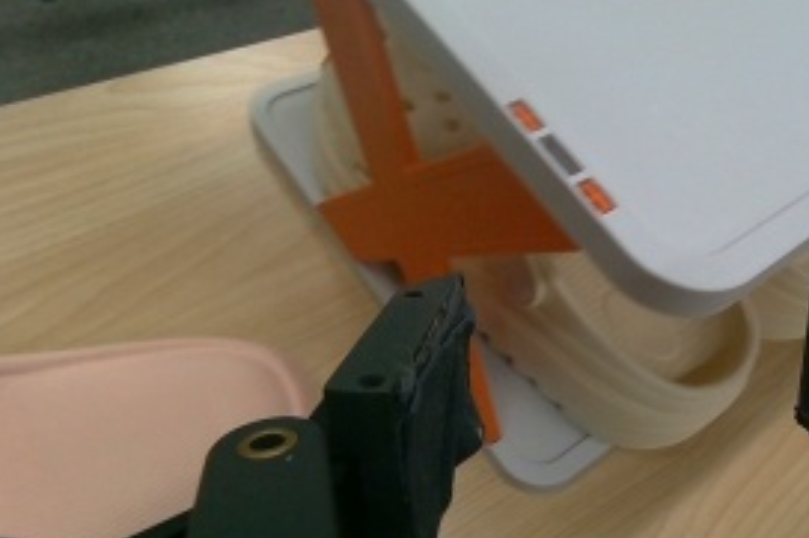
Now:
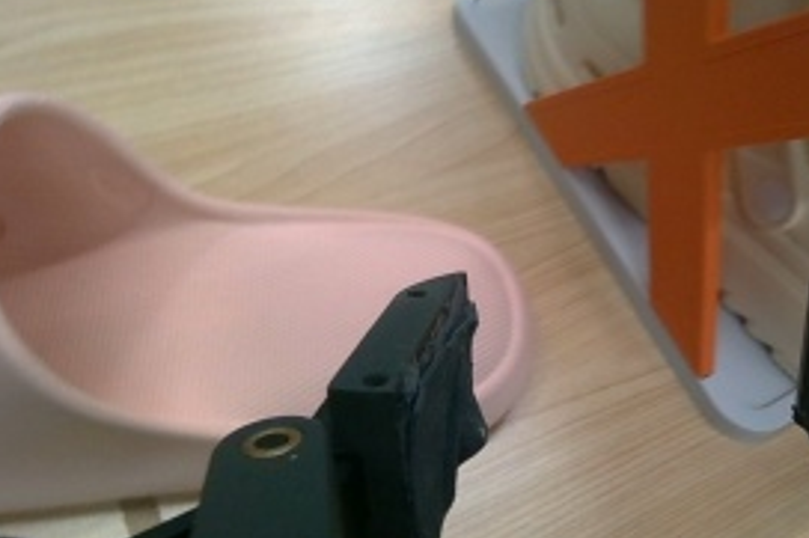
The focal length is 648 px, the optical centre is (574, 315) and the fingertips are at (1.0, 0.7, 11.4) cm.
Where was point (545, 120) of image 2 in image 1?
[336, 218]
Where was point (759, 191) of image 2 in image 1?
[508, 274]
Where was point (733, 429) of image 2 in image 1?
[528, 484]
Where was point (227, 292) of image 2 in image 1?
[10, 442]
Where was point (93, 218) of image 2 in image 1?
out of view
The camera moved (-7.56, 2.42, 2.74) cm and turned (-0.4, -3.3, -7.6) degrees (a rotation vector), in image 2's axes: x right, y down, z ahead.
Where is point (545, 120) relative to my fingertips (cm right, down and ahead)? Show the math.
Same point in image 1: (336, 218)
Lens distortion: small
With the camera's turn undone = (336, 218) rotated by (0.4, 3.3, 7.6) degrees = (392, 188)
Shift in x = 392 − 545 = -153 px
Pixels from centre = 392 − 574 = -182 px
Depth = (focal length × move right − pixels from centre × move ahead) ÷ shift = (648 × (-7.56) − (-182) × 2.74) ÷ (-153) = (-4898.88 − (-498.68)) ÷ (-153) = -4400.2 ÷ (-153) = 28.8 cm
Right of the camera = (x − centre x) × depth ÷ focal length = (545 − 574) × 28.8 ÷ 648 = -1.3 cm
Down from the camera = (y − centre y) × depth ÷ focal length = (120 − 315) × 28.8 ÷ 648 = -8.7 cm
Offset = (right, down, depth) − fingertips = (-1.3, -8.7, 28.8) − (1.0, 0.7, 11.4) = (-2.3, -9.4, 17.4) cm
Is that point where the fingertips would close? no
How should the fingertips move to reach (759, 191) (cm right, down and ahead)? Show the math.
Same point in image 1: (508, 274)
Lens distortion: small
With the camera's turn undone = (508, 274) rotated by (0.4, 3.3, 7.6) degrees = (552, 264)
Shift in x = 552 − 759 = -207 px
Pixels from centre = 552 − 574 = -22 px
Depth = (focal length × move right − pixels from centre × move ahead) ÷ shift = (648 × (-7.56) − (-22) × 2.74) ÷ (-207) = (-4898.88 − (-60.28)) ÷ (-207) = -4838.6 ÷ (-207) = 23.4 cm
Right of the camera = (x − centre x) × depth ÷ focal length = (759 − 574) × 23.4 ÷ 648 = 6.7 cm
Down from the camera = (y − centre y) × depth ÷ focal length = (191 − 315) × 23.4 ÷ 648 = -4.5 cm
Offset = (right, down, depth) − fingertips = (6.7, -4.5, 23.4) − (1.0, 0.7, 11.4) = (5.7, -5.2, 12.0) cm
Is that point where the fingertips would close? no
